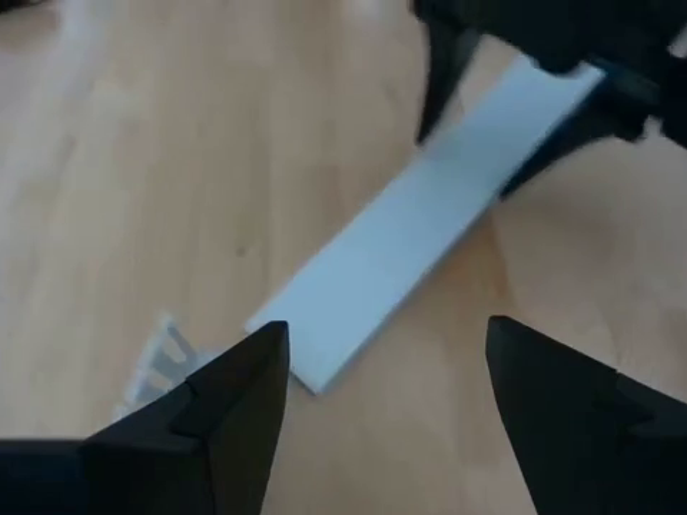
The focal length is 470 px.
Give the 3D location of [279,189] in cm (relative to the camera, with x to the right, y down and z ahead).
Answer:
(-3.8, -4.1, 28.0)

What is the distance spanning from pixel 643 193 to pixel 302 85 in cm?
22.9

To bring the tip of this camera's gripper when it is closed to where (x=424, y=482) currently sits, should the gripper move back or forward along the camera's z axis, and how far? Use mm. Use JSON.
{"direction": "forward", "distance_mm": 91}

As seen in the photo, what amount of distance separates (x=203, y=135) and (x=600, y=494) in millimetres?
293

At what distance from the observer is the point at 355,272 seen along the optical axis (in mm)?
245

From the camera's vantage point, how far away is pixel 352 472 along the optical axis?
0.203 meters

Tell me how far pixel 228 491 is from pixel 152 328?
0.192 meters

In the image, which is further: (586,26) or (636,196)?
(636,196)

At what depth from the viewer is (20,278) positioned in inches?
9.93

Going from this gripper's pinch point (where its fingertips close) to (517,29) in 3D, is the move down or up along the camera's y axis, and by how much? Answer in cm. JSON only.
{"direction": "up", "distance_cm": 10.1}

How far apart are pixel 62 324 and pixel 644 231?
0.323 m

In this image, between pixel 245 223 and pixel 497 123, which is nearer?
pixel 245 223

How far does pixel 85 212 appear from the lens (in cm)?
27.4

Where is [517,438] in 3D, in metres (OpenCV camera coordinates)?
(0.034, 0.035, 0.089)

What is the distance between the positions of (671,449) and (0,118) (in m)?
0.395

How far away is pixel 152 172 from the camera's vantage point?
11.36 inches

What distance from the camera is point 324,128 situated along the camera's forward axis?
30.5cm

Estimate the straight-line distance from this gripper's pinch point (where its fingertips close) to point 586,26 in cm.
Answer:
12.6

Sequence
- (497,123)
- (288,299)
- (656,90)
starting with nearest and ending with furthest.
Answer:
(656,90) → (288,299) → (497,123)

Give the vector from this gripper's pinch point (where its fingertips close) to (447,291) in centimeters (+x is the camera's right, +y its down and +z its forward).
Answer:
(4.5, -0.2, 13.6)

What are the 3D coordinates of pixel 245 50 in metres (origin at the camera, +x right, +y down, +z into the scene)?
(-0.073, -0.154, 0.345)

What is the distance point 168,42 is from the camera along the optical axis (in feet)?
1.155

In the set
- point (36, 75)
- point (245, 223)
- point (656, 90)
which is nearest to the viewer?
point (656, 90)

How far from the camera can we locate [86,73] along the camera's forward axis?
1.101ft

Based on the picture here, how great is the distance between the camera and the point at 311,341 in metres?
0.227

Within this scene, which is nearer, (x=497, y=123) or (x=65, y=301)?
(x=65, y=301)

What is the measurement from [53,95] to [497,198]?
1.018 feet
